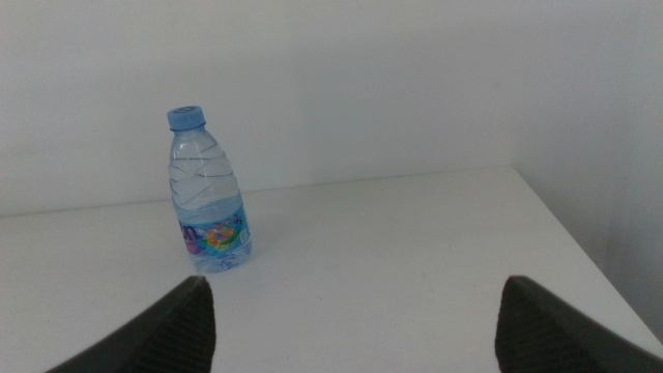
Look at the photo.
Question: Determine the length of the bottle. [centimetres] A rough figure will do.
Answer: Estimated 16 centimetres.

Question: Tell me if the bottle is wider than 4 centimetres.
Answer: Yep

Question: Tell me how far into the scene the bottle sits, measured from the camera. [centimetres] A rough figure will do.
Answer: Close to 45 centimetres.

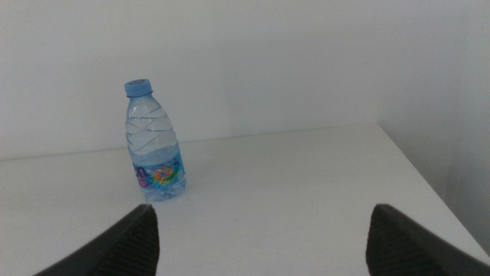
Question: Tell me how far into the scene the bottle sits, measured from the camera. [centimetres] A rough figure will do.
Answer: Close to 45 centimetres.

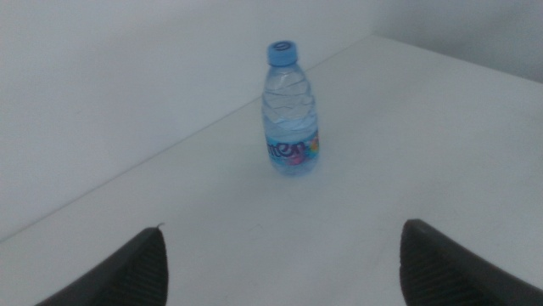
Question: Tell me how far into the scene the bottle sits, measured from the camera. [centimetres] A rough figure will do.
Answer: Close to 42 centimetres.

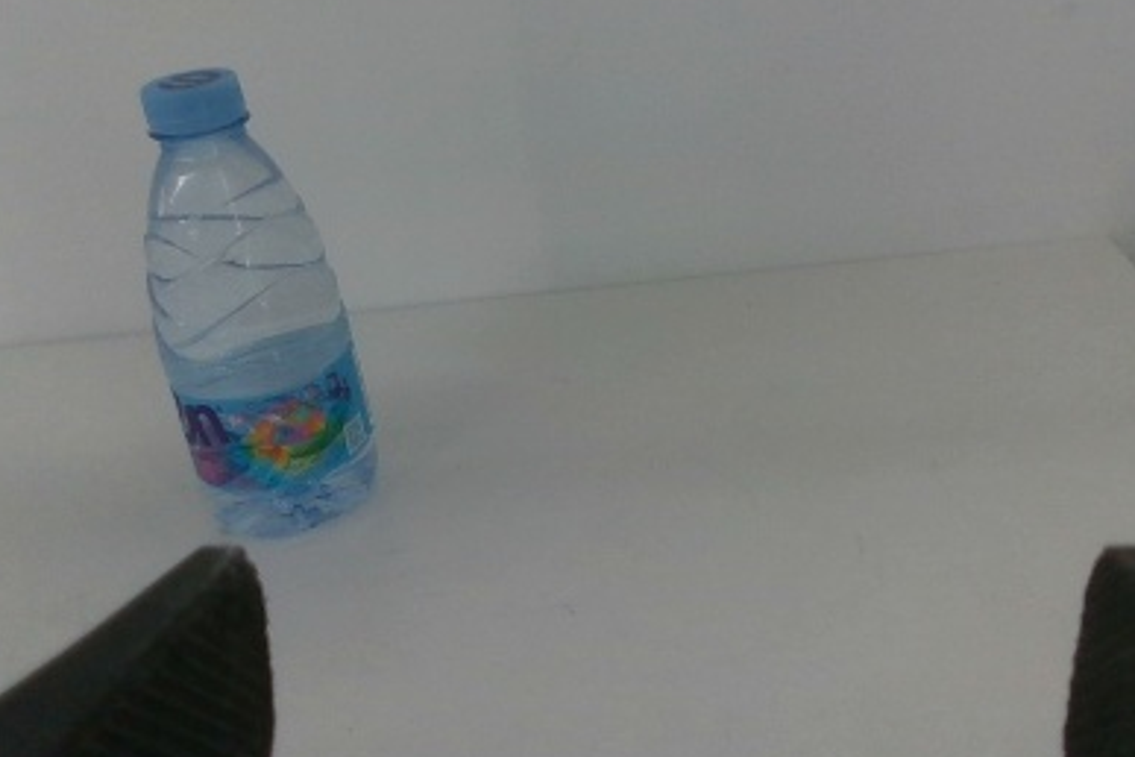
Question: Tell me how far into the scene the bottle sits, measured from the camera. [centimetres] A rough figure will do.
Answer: Close to 45 centimetres.

